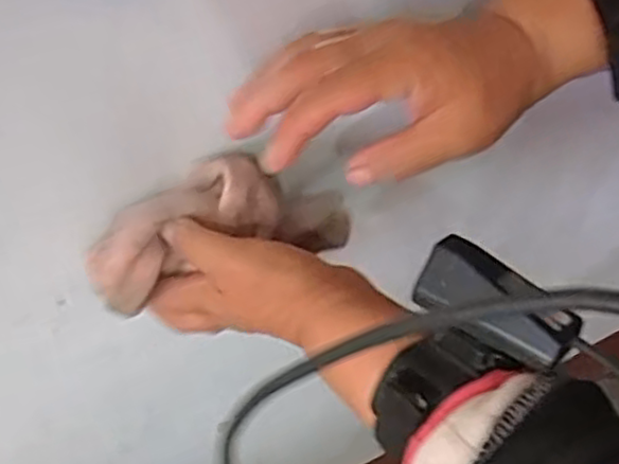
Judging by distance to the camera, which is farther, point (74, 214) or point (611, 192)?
point (611, 192)

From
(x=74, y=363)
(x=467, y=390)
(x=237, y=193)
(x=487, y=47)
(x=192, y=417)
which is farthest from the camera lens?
(x=192, y=417)

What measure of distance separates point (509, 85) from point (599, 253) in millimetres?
537

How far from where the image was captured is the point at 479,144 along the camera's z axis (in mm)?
333

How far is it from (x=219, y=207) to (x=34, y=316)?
149 mm

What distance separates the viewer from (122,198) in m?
0.413

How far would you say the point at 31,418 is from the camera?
1.715 ft

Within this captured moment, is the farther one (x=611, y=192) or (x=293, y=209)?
(x=611, y=192)

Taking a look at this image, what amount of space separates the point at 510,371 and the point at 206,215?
18.2cm

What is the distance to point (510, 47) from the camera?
32.9cm

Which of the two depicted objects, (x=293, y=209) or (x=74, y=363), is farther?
(x=74, y=363)

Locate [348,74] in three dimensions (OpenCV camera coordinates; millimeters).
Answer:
(17, -69, 317)

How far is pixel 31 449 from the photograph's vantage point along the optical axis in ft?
1.812

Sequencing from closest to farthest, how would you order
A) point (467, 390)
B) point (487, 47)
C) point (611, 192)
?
point (467, 390)
point (487, 47)
point (611, 192)

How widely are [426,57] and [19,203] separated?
228 millimetres

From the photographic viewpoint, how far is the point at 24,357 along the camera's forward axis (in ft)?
1.554

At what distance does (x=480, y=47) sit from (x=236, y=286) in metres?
0.163

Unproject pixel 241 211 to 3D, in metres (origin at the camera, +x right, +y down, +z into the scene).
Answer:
(-0.037, -0.011, 0.396)

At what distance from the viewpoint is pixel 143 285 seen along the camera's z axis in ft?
1.277

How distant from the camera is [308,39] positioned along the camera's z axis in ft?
1.141

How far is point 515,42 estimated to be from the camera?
33.1 cm

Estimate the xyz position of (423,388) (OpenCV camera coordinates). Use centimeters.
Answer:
(4.7, 6.4, 29.4)

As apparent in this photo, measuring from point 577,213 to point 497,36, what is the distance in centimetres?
42.8
